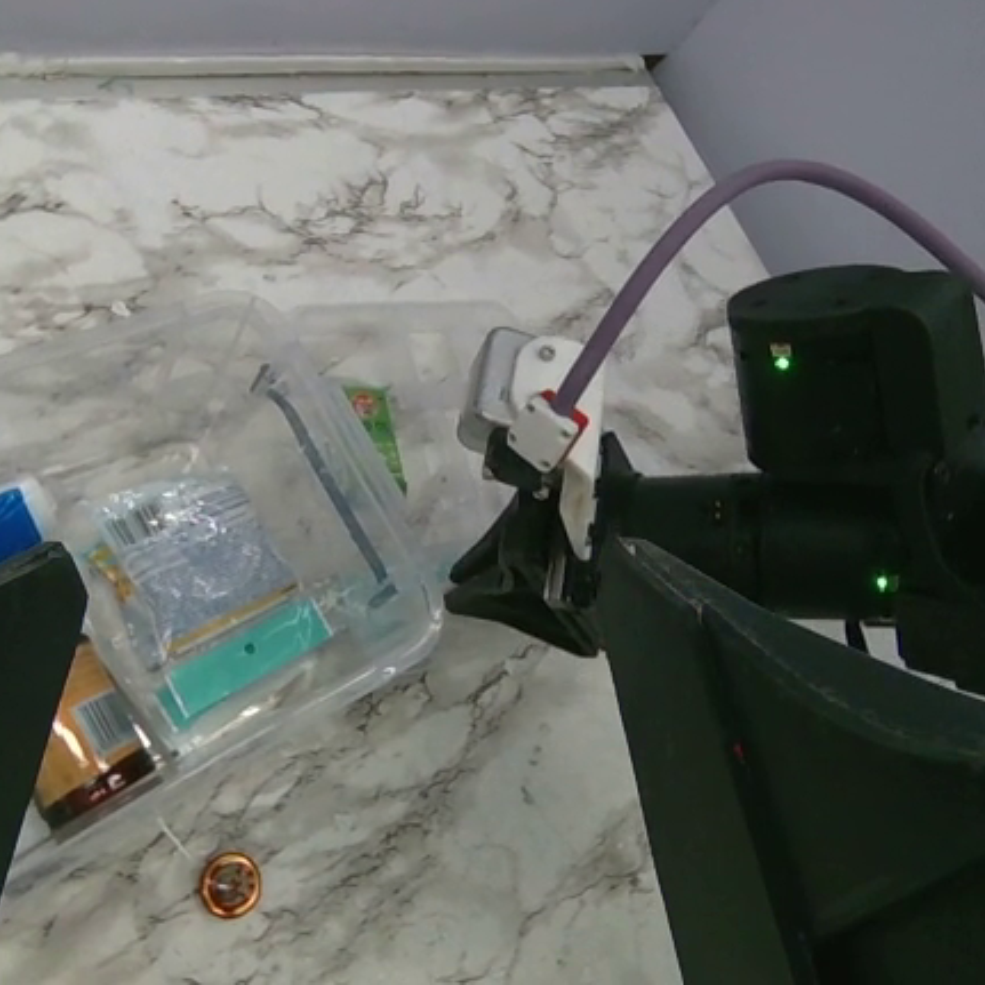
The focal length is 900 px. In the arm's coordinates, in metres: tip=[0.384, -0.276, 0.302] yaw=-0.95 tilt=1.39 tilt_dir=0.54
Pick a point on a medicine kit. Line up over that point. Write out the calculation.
Medicine kit: at (218, 481)
Spot straight below the gripper: (128, 772)
Error right in the image: about 0.025 m
Error up in the image: about 0.127 m
Image right, in the arm's axes = (cos(yaw), sin(yaw)) = (cos(-0.95), sin(-0.95)) = (0.582, -0.813)
Image up, in the arm's axes = (-sin(yaw), cos(yaw)) = (0.813, 0.582)
Move = error right * image right + error up * image up = 0.025 * (0.582, -0.813) + 0.127 * (0.813, 0.582) = (0.118, 0.054) m
New position = tip + move = (0.384, -0.276) + (0.118, 0.054) = (0.502, -0.222) m
Distance to move = sqrt(0.118^2 + 0.054^2) = 0.130 m
Lined up already (within 0.02 m)? 0.130 >= 0.02, so no
